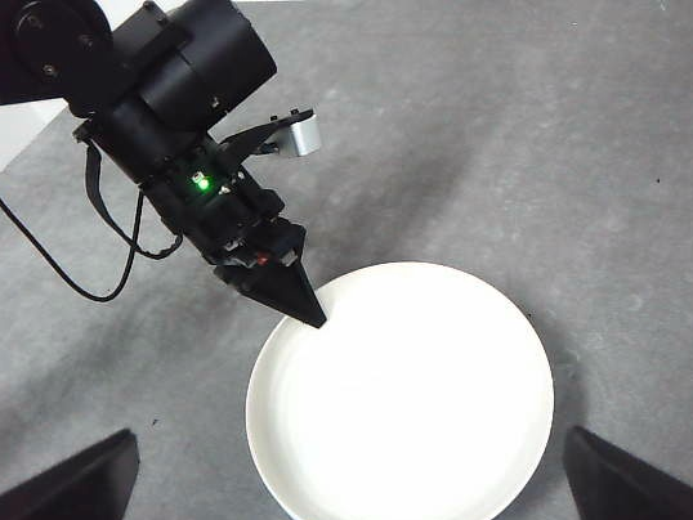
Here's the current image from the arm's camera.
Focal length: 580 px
The white plate has a depth from the camera of 407mm.
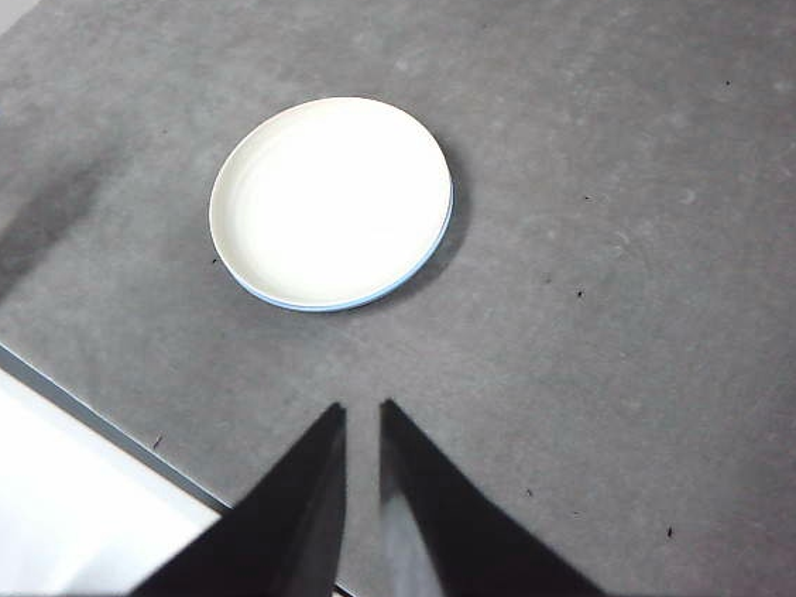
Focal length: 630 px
The white plate at pixel (330,201) has a depth from the camera of 546mm.
